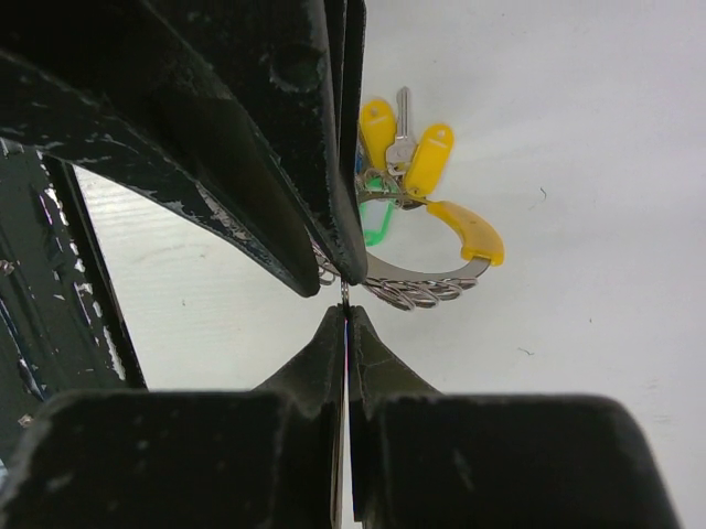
the spot at pixel (675, 405) depth (cm) = 40.4
the spot at pixel (695, 154) depth (cm) = 30.3
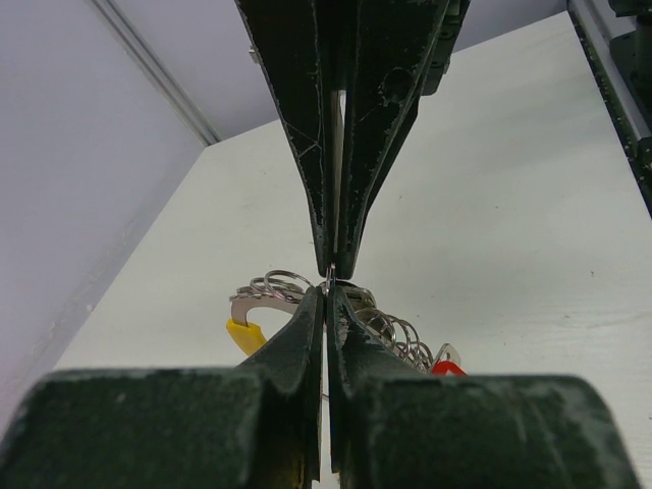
the spot at pixel (625, 215) depth (cm) = 30.0
the spot at pixel (502, 292) depth (cm) = 30.6
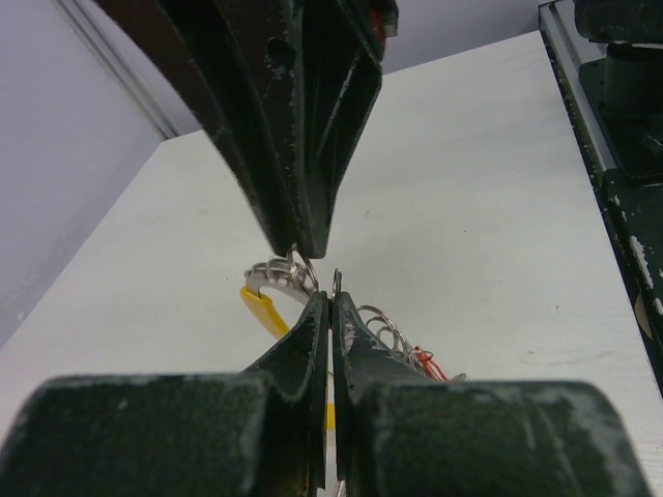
the spot at pixel (454, 232) depth (cm) = 36.6
the spot at pixel (75, 214) depth (cm) = 66.2
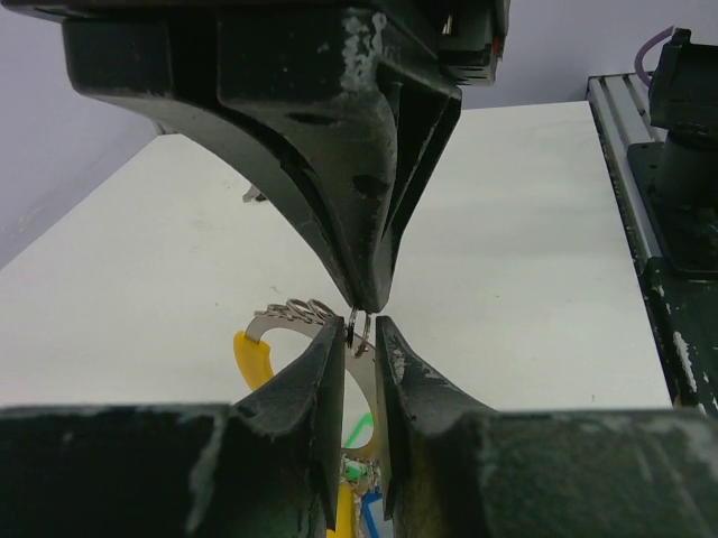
the spot at pixel (33, 93) depth (cm) = 59.2
the spot at pixel (357, 396) depth (cm) = 31.1
